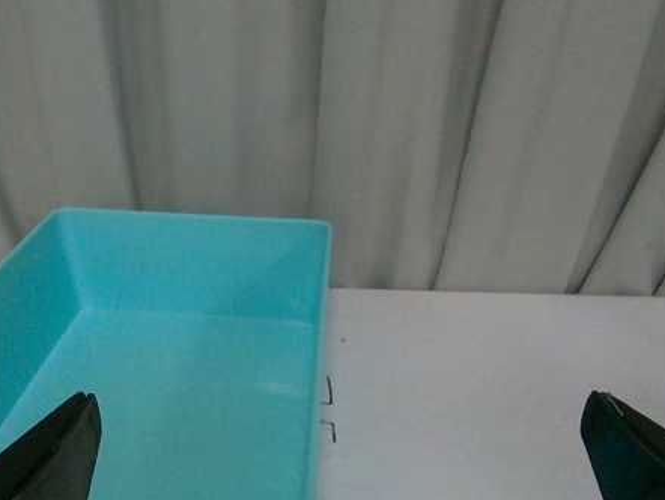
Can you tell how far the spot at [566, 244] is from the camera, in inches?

23.0 in.

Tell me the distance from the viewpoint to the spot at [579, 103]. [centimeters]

49.9 cm.

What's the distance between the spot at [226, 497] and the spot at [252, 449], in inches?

1.7 in.

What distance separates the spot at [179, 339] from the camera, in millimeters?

515 mm.

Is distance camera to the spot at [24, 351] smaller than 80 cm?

Yes.

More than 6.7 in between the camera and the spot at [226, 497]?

Yes.

